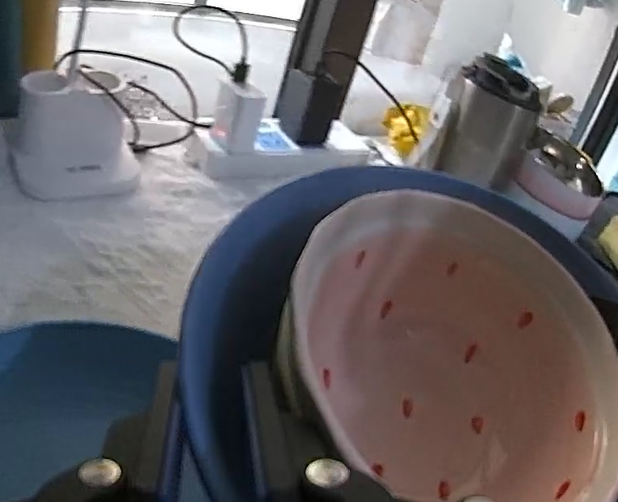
1. From the camera, how far is the spot at pixel (95, 96)?
[A] 35 centimetres
[B] 20 centimetres
A
2. What depth would a depth sensor at the camera report for the spot at pixel (401, 36)?
[A] 222 centimetres
[B] 323 centimetres
A
3. nearer the camera? the spot at pixel (245, 248) or the spot at pixel (419, 0)
[A] the spot at pixel (245, 248)
[B] the spot at pixel (419, 0)
A
4. Nearer to camera: the spot at pixel (274, 427), or the spot at pixel (560, 406)?
[A] the spot at pixel (274, 427)
[B] the spot at pixel (560, 406)
A
5. In this picture, how far from the camera is the spot at pixel (0, 60)?
[A] 34 centimetres
[B] 65 centimetres
A
6. Estimate the real-world distance between the spot at pixel (401, 36) and the spot at pixel (560, 406).
[A] 57 centimetres
[B] 116 centimetres
[C] 28 centimetres
[D] 236 centimetres
D
7. How far apart are the spot at pixel (274, 427) and the spot at pixel (419, 0) in real space, point to point?
[A] 244 centimetres
[B] 147 centimetres
A
